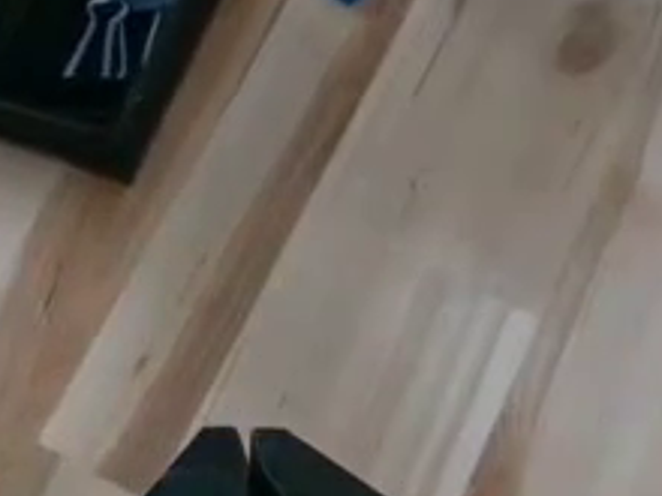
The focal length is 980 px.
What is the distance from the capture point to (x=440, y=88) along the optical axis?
1.221ft

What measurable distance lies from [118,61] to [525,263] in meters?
0.16

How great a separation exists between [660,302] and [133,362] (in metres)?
0.17

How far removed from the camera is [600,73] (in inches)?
14.74

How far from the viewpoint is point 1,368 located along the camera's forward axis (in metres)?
0.33

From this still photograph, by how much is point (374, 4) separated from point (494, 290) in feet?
0.41

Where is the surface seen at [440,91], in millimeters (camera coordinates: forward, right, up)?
(372, 38, 57)

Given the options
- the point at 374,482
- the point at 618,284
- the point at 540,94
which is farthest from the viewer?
the point at 540,94

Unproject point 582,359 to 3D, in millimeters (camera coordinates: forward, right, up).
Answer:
(330, 79, -37)

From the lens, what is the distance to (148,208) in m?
0.35

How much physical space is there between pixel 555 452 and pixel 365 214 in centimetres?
10.1

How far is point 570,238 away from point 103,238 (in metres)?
0.16

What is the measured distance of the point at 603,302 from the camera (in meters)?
0.34

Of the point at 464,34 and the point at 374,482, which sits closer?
the point at 374,482

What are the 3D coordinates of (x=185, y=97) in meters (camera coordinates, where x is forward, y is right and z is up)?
(0.371, -0.056, 0.057)

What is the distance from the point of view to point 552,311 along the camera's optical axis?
33.7 centimetres

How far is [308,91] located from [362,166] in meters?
0.04

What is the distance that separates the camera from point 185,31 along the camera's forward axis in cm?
36.3

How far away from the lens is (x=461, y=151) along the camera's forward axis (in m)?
0.36

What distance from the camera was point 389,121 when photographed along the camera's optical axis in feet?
1.20

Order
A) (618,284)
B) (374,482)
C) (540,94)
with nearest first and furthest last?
(374,482)
(618,284)
(540,94)

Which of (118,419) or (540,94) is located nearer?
(118,419)

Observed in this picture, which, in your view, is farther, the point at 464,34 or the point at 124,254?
the point at 464,34
